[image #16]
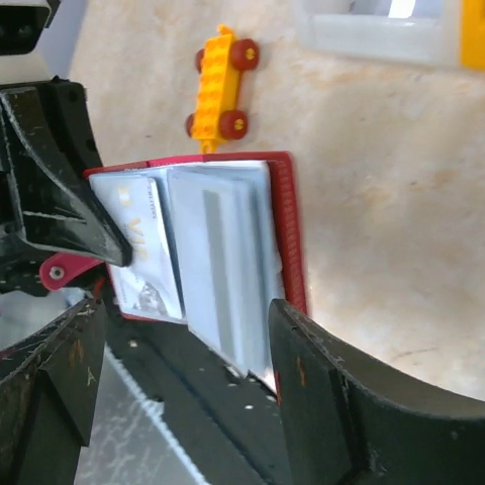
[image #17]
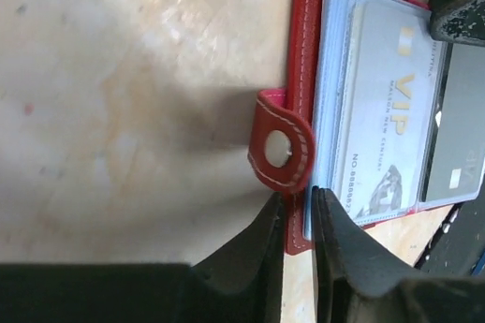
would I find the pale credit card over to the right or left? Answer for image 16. Left.
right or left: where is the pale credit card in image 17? Right.
